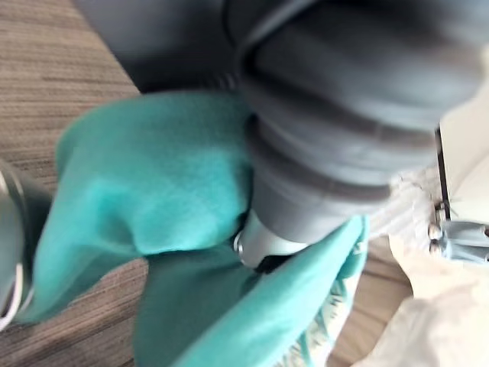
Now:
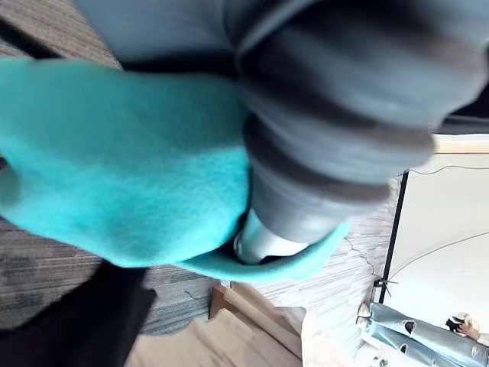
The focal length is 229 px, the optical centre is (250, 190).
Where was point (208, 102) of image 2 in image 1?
moved
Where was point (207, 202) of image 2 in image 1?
moved
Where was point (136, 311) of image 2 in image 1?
hidden
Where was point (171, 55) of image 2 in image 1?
on the gripper
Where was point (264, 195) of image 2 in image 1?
on the gripper
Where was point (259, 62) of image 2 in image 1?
on the gripper
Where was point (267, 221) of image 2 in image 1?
on the gripper
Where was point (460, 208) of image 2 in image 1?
out of view
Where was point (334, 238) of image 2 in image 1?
on the gripper
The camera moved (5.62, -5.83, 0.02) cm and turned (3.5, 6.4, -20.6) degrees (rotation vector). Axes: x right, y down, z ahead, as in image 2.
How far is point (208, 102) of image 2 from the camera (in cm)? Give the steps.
In image 1: it moved, so can't triangulate
Depth by eye ≈ 7.4 cm
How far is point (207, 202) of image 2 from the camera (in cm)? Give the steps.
In image 1: it moved, so can't triangulate
Depth by eye ≈ 8.5 cm
